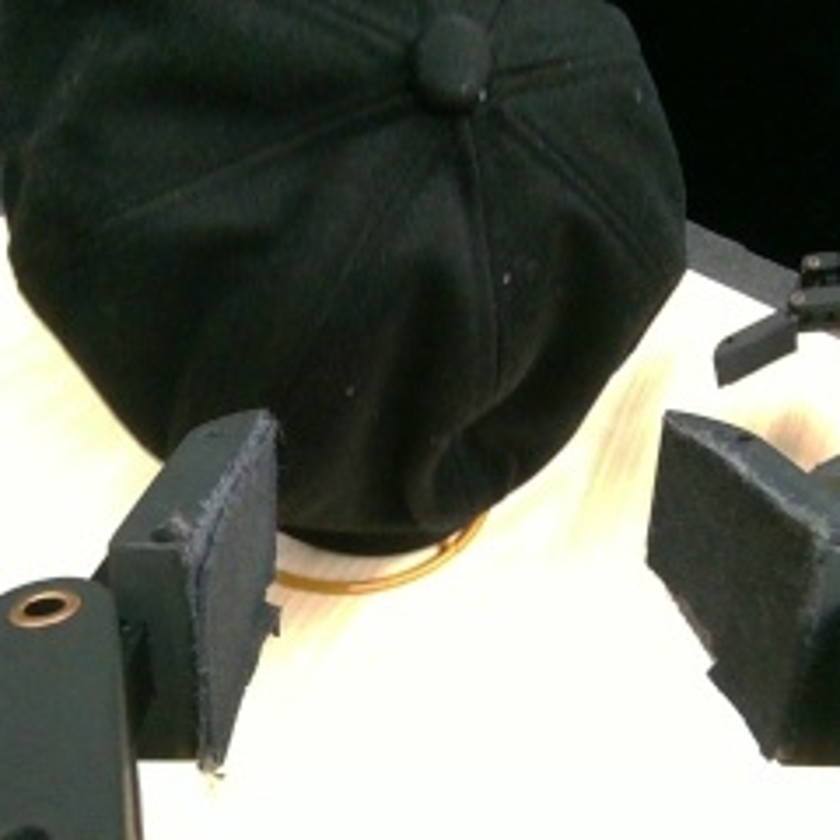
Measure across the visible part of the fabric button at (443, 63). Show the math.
Physical size ≈ 1.6 cm
Endpoints: (414, 63), (488, 63)
Size in pixels = 488 − 414 = 74 px
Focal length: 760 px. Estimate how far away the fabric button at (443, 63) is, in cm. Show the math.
Depth = focal length × physical size / size in pixels = 760 × 1.6 / 74 = 16.4 cm
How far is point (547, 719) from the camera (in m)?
0.316
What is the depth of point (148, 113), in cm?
17.3
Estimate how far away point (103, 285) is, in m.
0.188
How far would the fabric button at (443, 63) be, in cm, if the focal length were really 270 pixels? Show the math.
Depth = focal length × physical size / size in pixels = 270 × 1.6 / 74 = 5.8 cm
